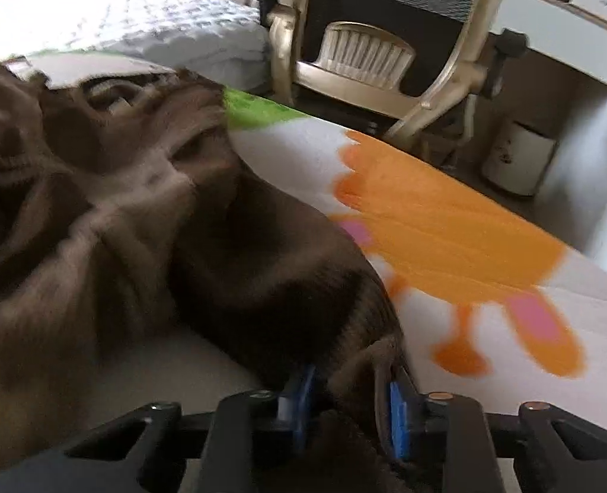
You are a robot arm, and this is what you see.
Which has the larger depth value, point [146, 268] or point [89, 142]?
point [89, 142]
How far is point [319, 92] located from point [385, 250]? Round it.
around 0.75m
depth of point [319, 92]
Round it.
around 0.93m
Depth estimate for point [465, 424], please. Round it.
around 0.08m
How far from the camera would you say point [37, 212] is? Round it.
around 0.16m
